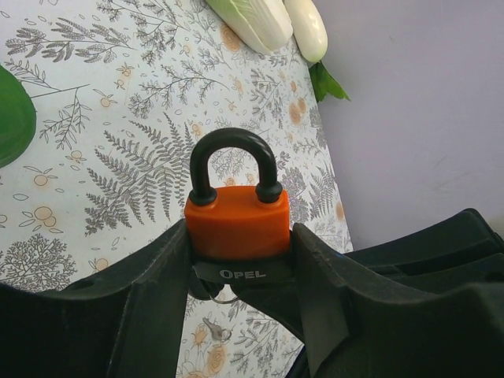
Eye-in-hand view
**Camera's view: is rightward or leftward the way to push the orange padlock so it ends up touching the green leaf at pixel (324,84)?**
rightward

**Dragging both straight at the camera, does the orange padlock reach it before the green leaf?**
yes

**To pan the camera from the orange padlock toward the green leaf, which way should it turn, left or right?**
right

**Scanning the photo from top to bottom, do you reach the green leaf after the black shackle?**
no

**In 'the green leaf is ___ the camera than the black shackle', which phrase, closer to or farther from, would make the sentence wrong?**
closer to

